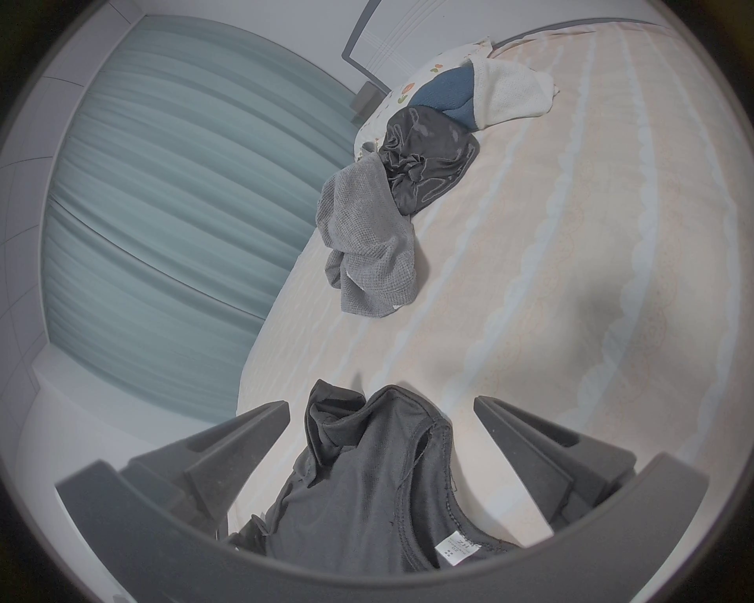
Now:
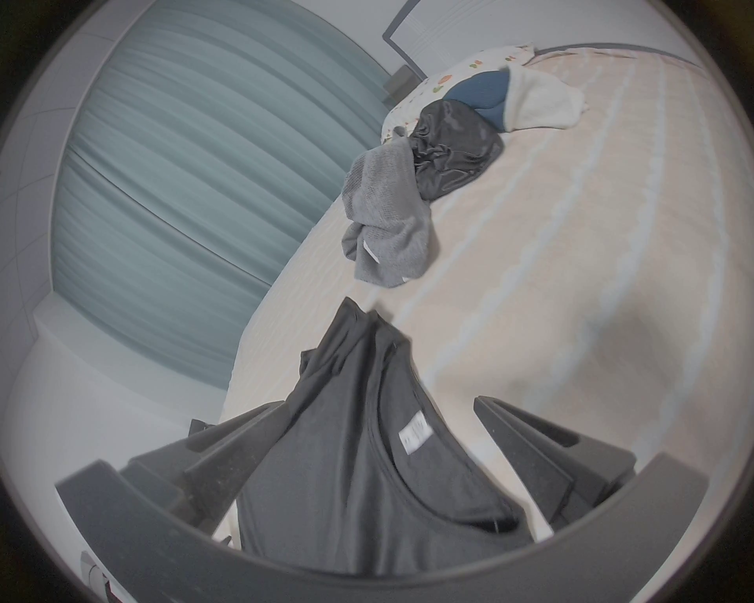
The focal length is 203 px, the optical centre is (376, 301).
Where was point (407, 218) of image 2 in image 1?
[388, 238]
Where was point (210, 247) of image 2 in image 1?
[199, 288]
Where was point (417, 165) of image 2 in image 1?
[391, 179]
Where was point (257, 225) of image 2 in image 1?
[243, 260]
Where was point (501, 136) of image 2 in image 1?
[474, 135]
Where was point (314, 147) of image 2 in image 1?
[290, 176]
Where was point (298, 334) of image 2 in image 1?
[295, 371]
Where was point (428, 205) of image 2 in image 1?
[409, 220]
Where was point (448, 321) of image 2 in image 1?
[450, 351]
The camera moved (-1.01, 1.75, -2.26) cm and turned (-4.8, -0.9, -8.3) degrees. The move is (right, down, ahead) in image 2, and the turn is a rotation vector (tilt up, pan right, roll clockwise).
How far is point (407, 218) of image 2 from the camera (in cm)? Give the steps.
Match in image 1: (388, 238)
Lens distortion: small
Without the rotation = (388, 238) rotated by (4.8, 0.9, 8.3) degrees = (402, 222)
Disparity in x = 402 − 407 = -5 px, too small to triangulate
Estimated depth ≈ 24.2 cm
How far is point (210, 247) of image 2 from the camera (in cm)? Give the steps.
Match in image 1: (199, 288)
Lens distortion: too large to triangulate
Estimated depth ≈ 116.1 cm
